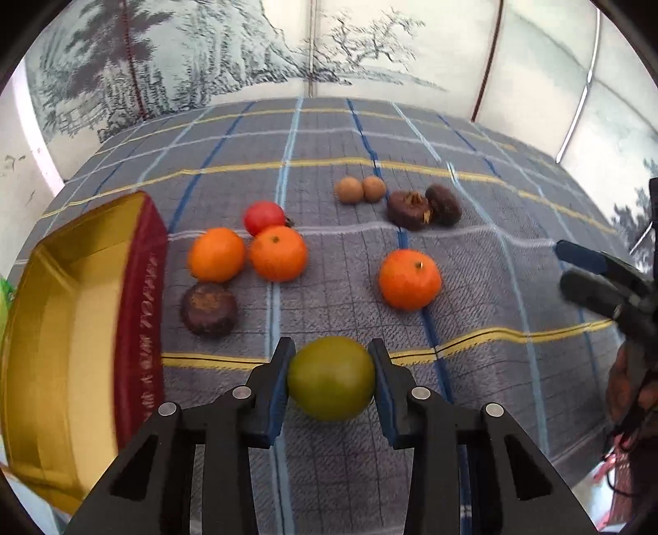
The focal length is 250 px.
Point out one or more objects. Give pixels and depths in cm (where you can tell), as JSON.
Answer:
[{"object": "grey checked cloth", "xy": [329, 140], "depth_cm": 31.1}, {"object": "dark brown fruit", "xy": [209, 309], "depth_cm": 13.5}, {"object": "red tomato", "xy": [264, 217], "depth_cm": 17.5}, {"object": "green round fruit", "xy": [330, 378], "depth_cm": 9.5}, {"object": "tree mural", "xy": [185, 61]}]

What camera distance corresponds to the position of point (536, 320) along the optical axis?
163mm

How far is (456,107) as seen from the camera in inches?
21.93

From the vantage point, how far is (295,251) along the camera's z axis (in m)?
0.159

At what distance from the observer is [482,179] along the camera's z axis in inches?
11.23

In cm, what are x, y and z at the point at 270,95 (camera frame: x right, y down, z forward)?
(-16.0, -49.5, 53.8)

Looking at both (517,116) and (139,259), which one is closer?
(139,259)

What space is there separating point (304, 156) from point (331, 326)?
0.218 meters

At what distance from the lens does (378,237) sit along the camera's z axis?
0.202 m

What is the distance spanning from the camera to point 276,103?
426mm

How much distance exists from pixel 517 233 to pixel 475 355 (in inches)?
7.27

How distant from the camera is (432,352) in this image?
0.482ft

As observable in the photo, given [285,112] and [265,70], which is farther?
[265,70]

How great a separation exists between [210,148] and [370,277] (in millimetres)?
295

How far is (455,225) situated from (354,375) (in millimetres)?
187

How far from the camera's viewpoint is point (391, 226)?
0.689 feet

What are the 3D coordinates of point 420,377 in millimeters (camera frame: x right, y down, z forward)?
(54, 59, 137)

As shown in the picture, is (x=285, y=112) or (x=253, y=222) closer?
(x=253, y=222)
